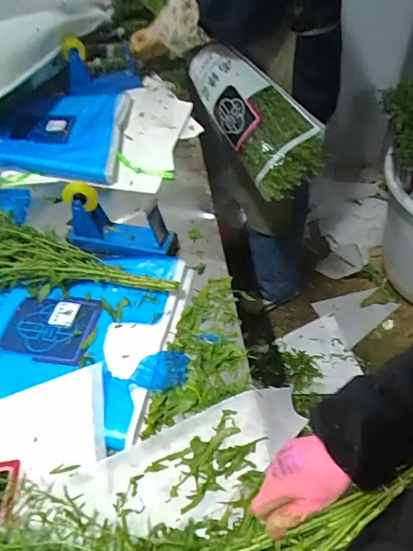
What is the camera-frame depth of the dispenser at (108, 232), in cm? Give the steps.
Opposite edges: (64, 201), (175, 233)
Real span across the view ≈ 21.3 cm
Span in pixels = √((175 − 64)² + (233 − 201)²) = 116 px
Focal length ≈ 430 px
Distance = focal length × real span / span in pixels = 430 × 21.3 / 116 = 79.0 cm
